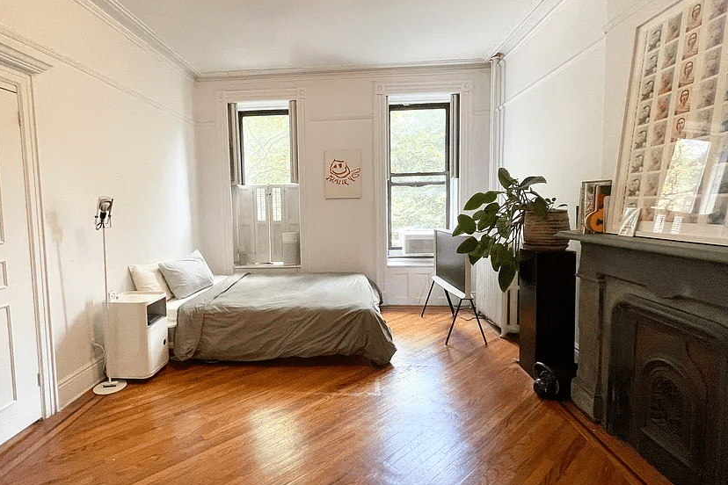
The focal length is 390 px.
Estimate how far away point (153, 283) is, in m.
3.303
